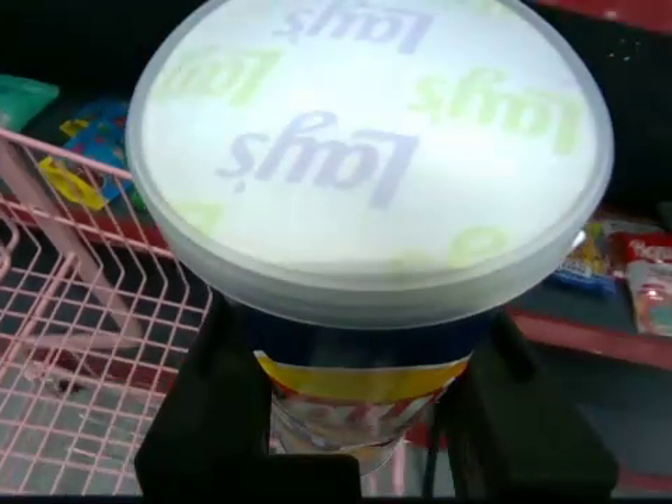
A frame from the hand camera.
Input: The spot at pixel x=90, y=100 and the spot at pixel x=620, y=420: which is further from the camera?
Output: The spot at pixel x=620, y=420
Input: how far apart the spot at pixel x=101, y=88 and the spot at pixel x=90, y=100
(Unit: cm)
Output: About 2.9 cm
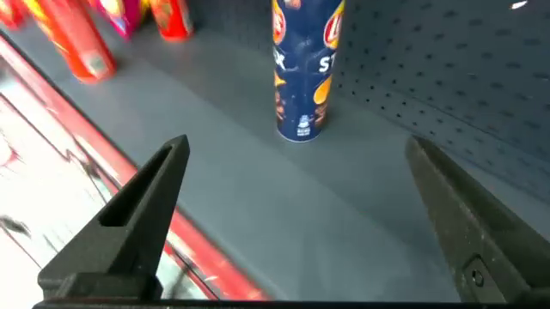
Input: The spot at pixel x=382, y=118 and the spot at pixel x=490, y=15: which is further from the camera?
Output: The spot at pixel x=382, y=118
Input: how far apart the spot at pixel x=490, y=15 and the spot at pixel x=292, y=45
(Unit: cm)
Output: About 19.9 cm
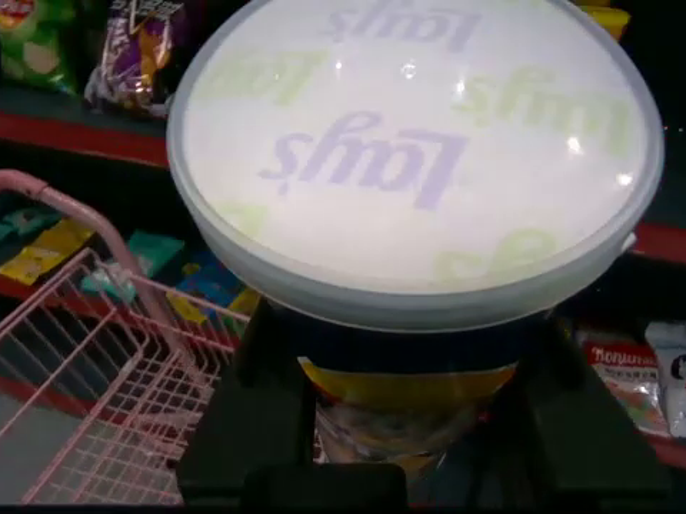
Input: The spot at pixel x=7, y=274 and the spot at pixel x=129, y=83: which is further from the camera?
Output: The spot at pixel x=7, y=274
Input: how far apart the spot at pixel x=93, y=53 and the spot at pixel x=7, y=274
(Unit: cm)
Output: About 54.1 cm
